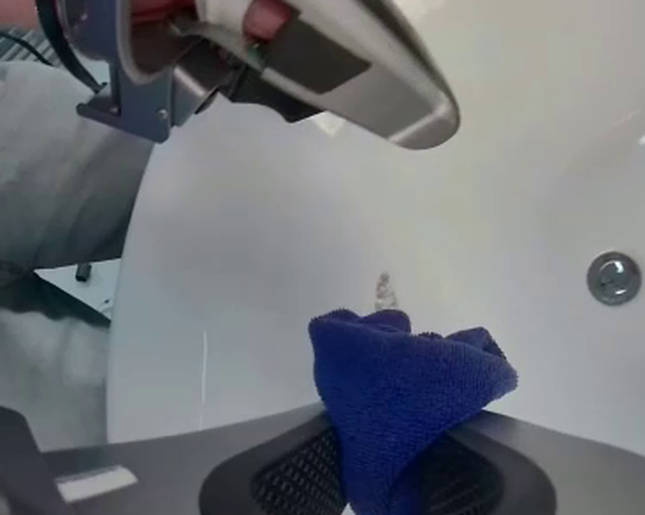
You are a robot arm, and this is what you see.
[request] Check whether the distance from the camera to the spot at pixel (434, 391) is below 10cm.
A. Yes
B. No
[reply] A. Yes
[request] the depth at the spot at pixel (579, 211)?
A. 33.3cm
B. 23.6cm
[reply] B. 23.6cm
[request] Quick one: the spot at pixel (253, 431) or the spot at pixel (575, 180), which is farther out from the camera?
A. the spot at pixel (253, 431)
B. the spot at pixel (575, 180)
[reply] B. the spot at pixel (575, 180)
